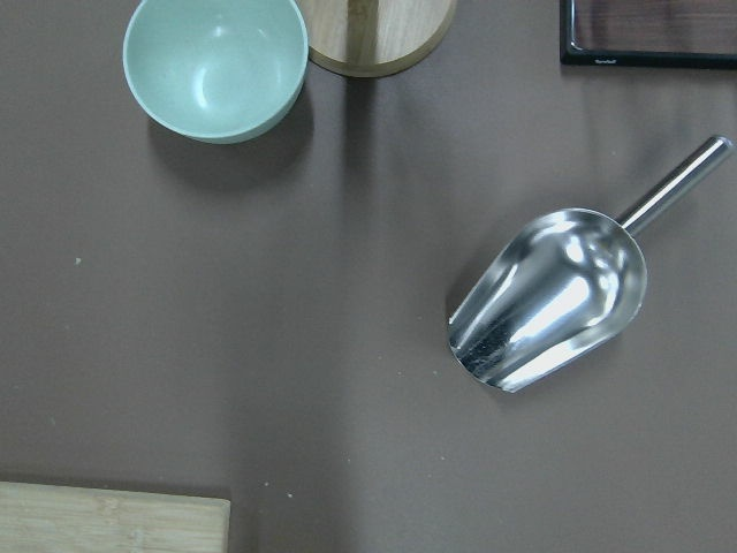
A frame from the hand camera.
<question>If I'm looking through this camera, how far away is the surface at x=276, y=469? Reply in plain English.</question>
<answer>Approximately 403 mm.</answer>
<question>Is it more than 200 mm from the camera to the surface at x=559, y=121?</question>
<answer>Yes</answer>
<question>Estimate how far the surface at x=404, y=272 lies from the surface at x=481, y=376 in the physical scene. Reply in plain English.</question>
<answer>Estimated: 98 mm.</answer>
